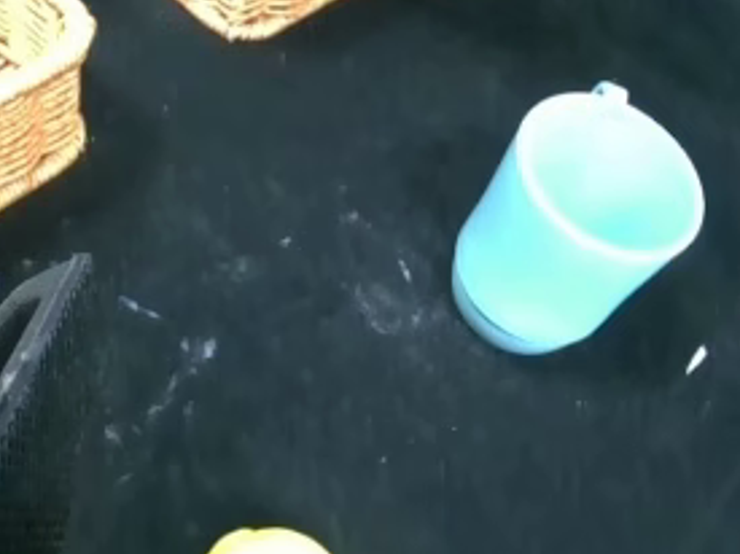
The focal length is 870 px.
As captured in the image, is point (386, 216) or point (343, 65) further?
point (343, 65)

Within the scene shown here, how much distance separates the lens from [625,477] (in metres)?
0.374

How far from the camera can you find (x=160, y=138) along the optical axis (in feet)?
1.324

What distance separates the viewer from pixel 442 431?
362 mm

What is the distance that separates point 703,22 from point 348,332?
0.359m

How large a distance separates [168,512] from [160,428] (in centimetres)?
3.3

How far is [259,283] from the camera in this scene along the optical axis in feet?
1.235

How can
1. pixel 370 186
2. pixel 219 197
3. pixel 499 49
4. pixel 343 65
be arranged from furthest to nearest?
pixel 499 49 > pixel 343 65 > pixel 370 186 > pixel 219 197

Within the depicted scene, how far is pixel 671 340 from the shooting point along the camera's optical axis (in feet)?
1.391

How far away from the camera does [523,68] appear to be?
1.655 feet

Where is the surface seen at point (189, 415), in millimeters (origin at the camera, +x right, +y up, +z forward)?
(-70, -54, 334)

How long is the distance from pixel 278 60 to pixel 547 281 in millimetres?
197

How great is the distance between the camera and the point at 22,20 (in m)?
0.363

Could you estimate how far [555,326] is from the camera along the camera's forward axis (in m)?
0.371

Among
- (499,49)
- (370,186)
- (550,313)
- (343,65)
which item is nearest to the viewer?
(550,313)

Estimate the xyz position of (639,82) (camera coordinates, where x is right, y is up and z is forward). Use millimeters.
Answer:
(161, 117, 527)

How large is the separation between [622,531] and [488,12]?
1.024 ft

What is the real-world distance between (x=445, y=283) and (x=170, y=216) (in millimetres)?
128

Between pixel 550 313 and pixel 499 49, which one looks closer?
pixel 550 313

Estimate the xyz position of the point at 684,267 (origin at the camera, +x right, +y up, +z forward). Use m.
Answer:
(0.163, 0.005, 0.454)

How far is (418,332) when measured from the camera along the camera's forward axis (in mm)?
386

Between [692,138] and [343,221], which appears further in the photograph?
[692,138]

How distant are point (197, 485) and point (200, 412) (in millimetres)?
29
